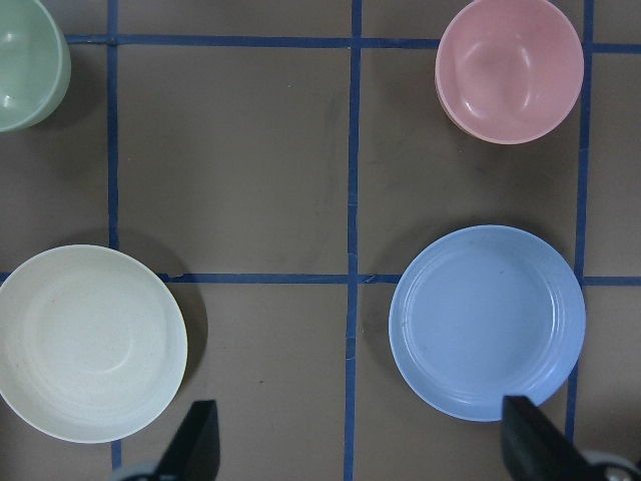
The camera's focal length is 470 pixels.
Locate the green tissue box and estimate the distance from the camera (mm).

Green tissue box not visible.

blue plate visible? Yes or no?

Yes.

